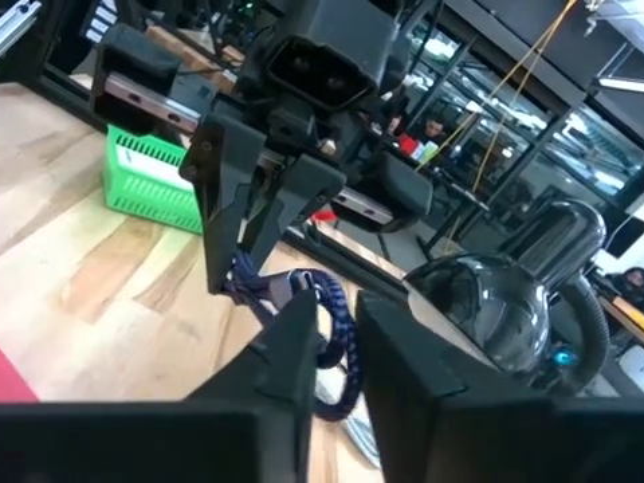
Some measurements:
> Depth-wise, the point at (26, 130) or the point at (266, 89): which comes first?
That would be the point at (266, 89).
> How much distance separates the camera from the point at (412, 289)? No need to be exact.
Roughly 37 centimetres.
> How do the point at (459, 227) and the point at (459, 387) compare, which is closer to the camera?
The point at (459, 387) is the nearer one.
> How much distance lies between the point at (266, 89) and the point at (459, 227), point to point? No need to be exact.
I'd say 459 centimetres.
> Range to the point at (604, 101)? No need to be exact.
427 centimetres or so.
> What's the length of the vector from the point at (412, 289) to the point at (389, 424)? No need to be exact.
I get 30 centimetres.
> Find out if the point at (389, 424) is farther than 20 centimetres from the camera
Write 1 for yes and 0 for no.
0
